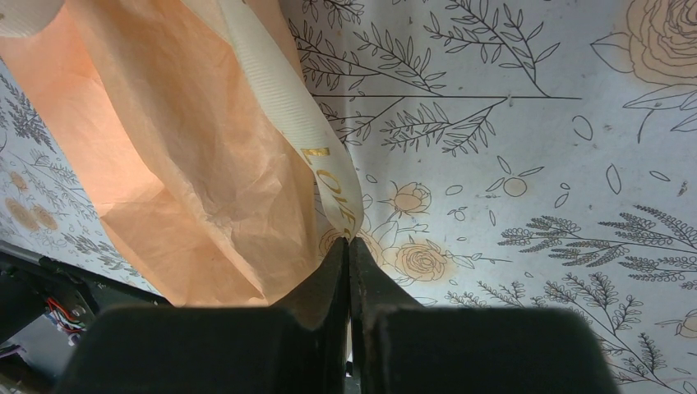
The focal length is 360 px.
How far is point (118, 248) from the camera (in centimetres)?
18.7

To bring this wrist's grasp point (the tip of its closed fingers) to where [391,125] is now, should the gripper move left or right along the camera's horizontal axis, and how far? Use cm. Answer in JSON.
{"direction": "right", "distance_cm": 1.8}

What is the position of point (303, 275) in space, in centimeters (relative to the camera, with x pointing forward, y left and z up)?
(14.4, 1.9, -3.0)

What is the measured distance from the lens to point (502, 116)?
0.453 feet

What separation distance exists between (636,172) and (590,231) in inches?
1.17

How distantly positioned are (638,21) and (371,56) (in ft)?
0.289

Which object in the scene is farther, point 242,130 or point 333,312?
point 242,130

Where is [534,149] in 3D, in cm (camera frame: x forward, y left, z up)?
(14.0, -7.2, 2.0)

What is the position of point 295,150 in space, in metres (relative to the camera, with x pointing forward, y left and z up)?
(0.127, 0.020, 0.018)

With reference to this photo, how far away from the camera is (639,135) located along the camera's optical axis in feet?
0.407

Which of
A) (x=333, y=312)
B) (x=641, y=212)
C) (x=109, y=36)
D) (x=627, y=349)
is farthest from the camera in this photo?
(x=627, y=349)

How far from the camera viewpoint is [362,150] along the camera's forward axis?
16.9cm

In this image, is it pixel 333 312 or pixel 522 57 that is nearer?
pixel 333 312

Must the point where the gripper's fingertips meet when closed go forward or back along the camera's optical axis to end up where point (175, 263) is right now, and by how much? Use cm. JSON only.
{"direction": "forward", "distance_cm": 2.8}

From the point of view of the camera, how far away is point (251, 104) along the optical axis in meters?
0.120

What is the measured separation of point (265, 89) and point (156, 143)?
0.133ft

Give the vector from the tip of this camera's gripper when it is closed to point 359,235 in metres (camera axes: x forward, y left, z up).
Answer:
(0.047, -0.005, -0.001)

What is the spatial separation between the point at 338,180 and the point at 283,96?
3.4 cm

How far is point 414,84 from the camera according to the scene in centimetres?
14.4

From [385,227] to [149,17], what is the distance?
0.133 meters

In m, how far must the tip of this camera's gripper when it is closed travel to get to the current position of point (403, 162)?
0.046

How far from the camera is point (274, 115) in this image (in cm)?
11.6

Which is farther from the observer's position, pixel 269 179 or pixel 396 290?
pixel 269 179

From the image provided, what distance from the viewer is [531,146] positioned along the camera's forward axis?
14.0 centimetres

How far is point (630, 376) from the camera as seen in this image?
179 mm

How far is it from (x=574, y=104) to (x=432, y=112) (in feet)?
0.168

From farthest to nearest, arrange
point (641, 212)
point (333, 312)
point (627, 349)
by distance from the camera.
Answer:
point (627, 349) > point (641, 212) > point (333, 312)
